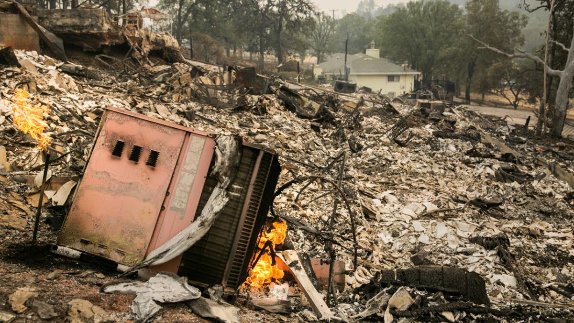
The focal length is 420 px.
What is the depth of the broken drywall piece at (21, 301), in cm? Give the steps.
Edges: (32, 288), (13, 311)
Real size ≈ 22.4 cm
Apparent size = √((32 - 13)² + (311 - 288)²) = 30 px
Distance = focal length · real size / apparent size = 420 · 22.4 / 30 = 313.6 cm
